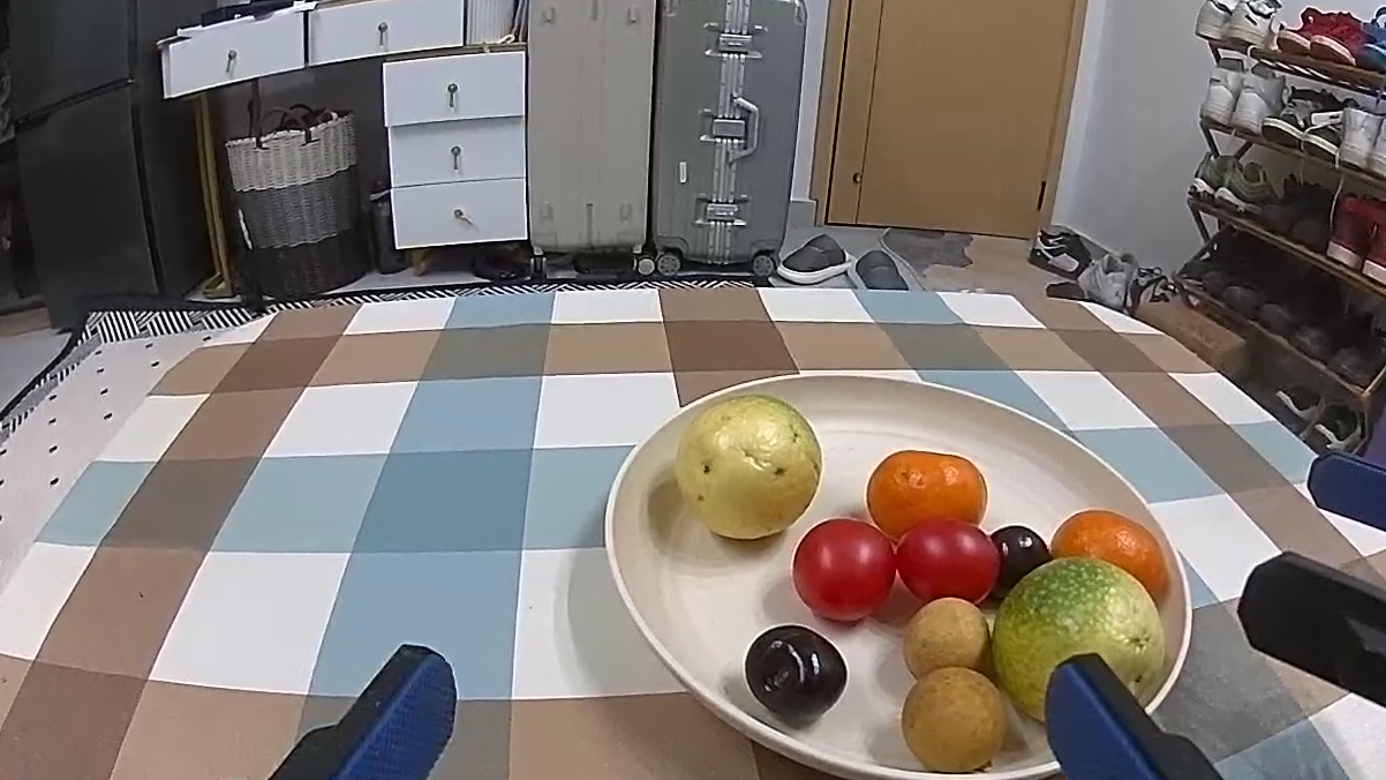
Which side of the tomato at (841, 560), right or left as the camera sees it, would you poke so that it slides closer to the green fruit at (1071, 607)? Left.
Two claims: the green fruit at (1071, 607) is to the left of the tomato at (841, 560), or the green fruit at (1071, 607) is to the right of the tomato at (841, 560), from the camera's view. Which direction appears in the true claim: left or right? Right.
